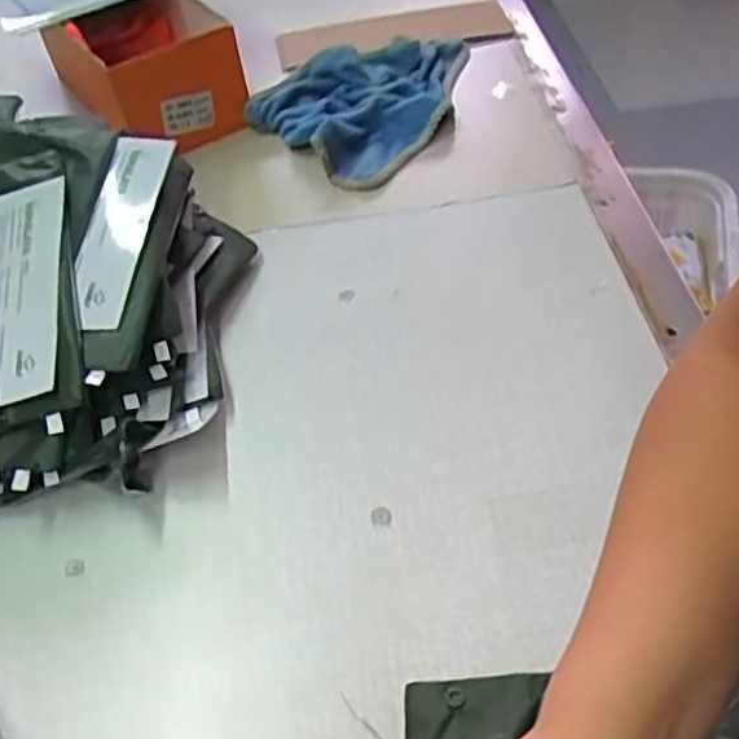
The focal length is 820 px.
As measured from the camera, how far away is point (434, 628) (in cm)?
52.3

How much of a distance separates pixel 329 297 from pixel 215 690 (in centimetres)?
37.5

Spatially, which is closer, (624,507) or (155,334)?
(624,507)

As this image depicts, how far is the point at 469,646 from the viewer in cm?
51.0

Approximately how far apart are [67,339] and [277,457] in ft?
0.58

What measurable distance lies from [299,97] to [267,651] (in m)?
0.70

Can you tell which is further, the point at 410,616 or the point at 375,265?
the point at 375,265

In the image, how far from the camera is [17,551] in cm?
59.2

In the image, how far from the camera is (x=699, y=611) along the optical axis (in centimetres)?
30.1

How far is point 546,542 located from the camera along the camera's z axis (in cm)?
55.7

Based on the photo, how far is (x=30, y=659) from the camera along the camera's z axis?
544 mm

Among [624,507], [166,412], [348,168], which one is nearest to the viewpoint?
[624,507]

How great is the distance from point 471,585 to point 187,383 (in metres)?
0.28

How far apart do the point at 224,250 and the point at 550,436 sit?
1.180 feet

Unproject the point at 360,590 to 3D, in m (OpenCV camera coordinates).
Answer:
(-0.006, 0.150, 0.553)

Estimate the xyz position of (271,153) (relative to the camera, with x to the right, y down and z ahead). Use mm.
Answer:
(-114, -251, 964)

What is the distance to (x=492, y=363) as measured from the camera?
27.43 inches

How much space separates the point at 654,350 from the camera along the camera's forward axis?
679mm

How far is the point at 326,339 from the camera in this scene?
0.73 meters

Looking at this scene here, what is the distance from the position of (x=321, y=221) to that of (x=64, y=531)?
0.42 meters

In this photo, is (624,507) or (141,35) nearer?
(624,507)

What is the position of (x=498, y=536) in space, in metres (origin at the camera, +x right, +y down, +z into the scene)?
(0.091, 0.117, 0.573)

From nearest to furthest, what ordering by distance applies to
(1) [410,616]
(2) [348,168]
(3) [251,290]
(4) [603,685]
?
(4) [603,685]
(1) [410,616]
(3) [251,290]
(2) [348,168]
